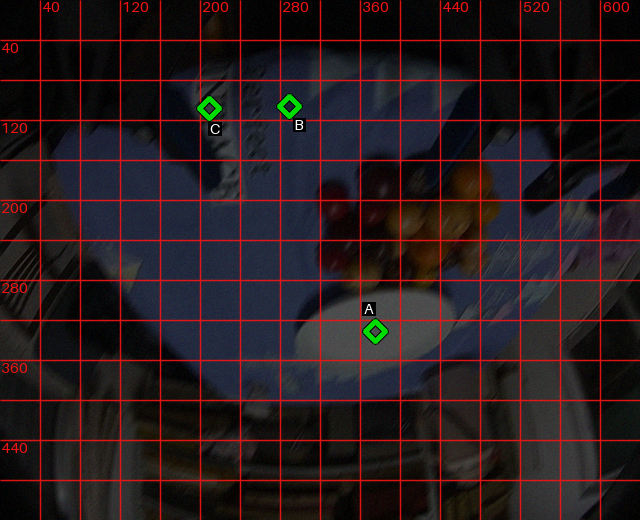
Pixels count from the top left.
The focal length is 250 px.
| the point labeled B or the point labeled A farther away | the point labeled A |
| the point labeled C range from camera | 15.6 centimeters |
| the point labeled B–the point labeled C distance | 6.6 centimeters |
